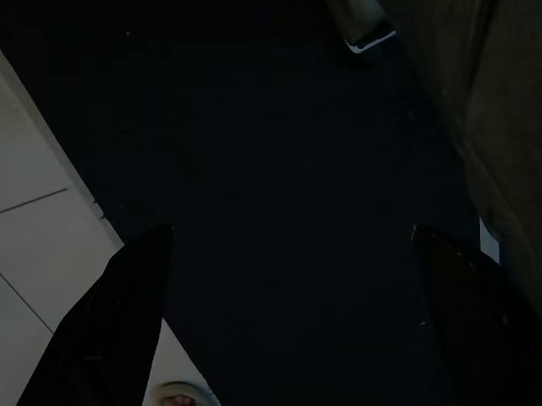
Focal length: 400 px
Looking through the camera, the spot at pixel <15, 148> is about 560 millimetres away.
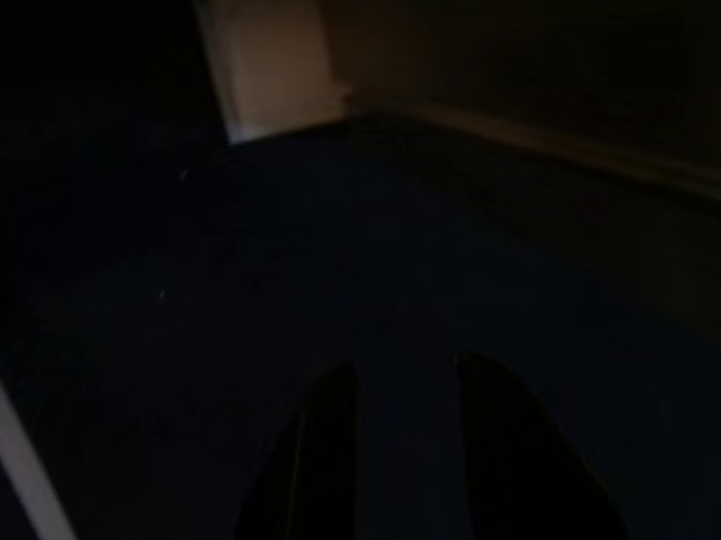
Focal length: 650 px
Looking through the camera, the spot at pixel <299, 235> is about 656 millimetres away.
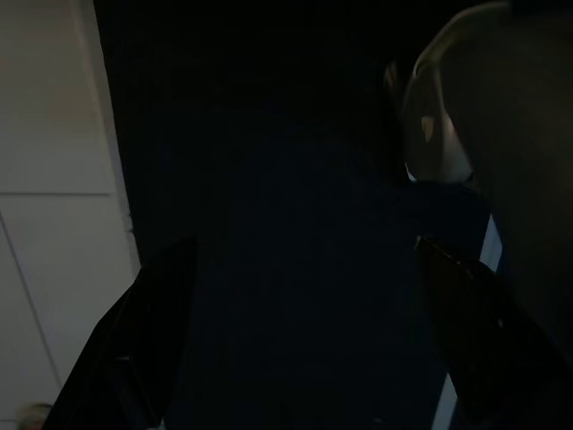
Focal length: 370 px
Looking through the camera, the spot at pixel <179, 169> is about 542 millimetres away.
